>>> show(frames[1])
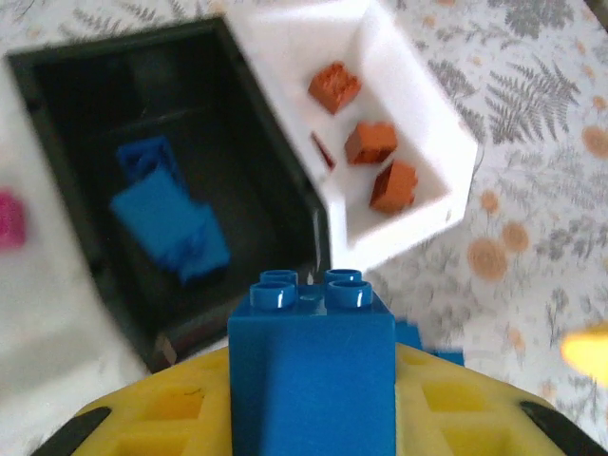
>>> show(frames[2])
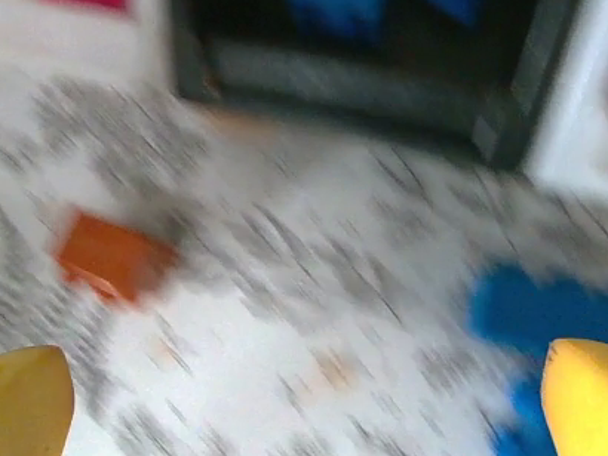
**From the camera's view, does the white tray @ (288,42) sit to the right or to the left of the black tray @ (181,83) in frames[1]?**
right

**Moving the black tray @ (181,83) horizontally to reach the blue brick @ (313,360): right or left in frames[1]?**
right

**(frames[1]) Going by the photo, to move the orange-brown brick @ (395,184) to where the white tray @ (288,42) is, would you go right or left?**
left

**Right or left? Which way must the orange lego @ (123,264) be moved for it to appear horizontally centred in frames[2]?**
right

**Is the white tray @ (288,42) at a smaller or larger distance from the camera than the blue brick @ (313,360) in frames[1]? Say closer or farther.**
farther

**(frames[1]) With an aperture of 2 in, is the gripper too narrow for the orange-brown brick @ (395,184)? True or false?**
false

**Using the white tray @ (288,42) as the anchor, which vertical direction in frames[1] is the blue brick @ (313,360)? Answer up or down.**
down

